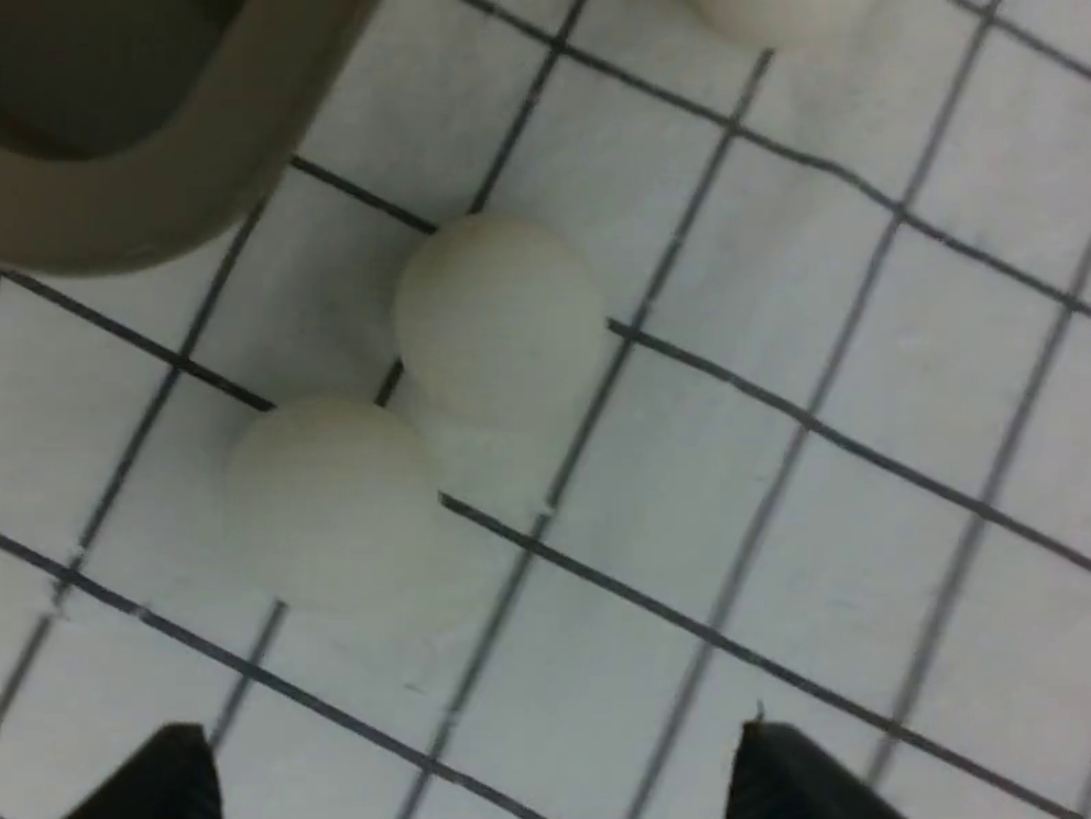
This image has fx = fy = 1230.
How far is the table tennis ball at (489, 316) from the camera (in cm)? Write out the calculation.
True size ≈ 4.7 cm
Edges: (402, 273), (598, 371)
Size in pixels = √((598 - 402)² + (371 - 273)²) = 219 px
Depth = focal length · true size / size in pixels = 1230 · 4.7 / 219 = 26.4 cm
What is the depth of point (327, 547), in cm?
24.8
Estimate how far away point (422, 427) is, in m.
0.26
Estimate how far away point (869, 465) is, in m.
0.27
